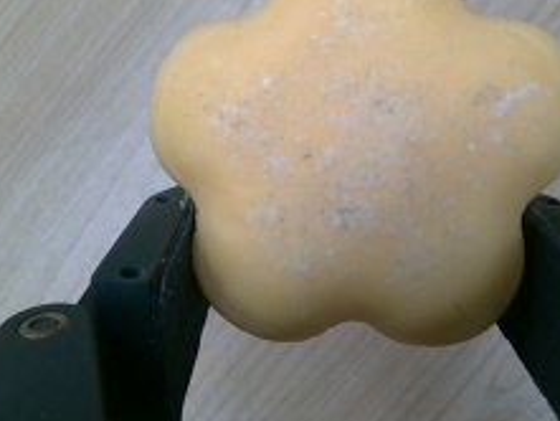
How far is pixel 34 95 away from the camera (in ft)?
0.56

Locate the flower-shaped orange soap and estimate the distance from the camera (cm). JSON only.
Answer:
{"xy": [368, 130], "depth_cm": 6.6}

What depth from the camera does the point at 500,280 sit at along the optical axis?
0.230 feet

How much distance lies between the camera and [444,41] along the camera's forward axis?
0.214ft

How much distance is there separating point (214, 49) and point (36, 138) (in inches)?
4.74

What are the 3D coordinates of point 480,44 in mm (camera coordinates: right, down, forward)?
(24, -20, 65)

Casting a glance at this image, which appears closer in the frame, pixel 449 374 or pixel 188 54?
pixel 188 54

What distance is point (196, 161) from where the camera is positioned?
7.1cm

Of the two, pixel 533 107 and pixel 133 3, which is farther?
pixel 133 3

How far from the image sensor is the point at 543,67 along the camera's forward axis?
0.07 m

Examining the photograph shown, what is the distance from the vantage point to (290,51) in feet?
0.22

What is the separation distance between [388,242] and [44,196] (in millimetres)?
136

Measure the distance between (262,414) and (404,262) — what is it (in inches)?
4.69

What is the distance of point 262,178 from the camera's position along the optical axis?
69 millimetres

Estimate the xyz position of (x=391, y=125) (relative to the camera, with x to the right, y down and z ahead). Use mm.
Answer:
(13, -10, 66)

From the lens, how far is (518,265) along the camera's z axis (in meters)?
0.07

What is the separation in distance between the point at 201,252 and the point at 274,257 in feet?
0.04
